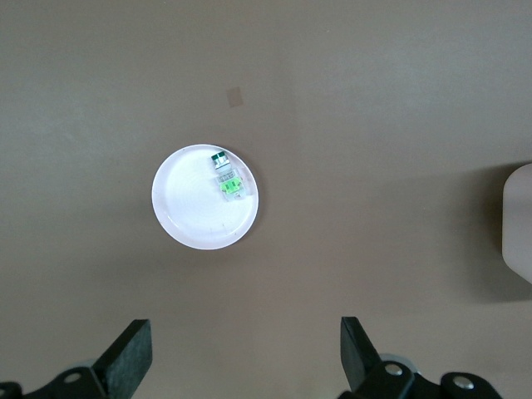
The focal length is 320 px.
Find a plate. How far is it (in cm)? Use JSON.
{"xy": [193, 209], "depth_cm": 57.5}
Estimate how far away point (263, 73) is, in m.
0.53
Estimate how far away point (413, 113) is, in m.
0.53
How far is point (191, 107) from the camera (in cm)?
54.2
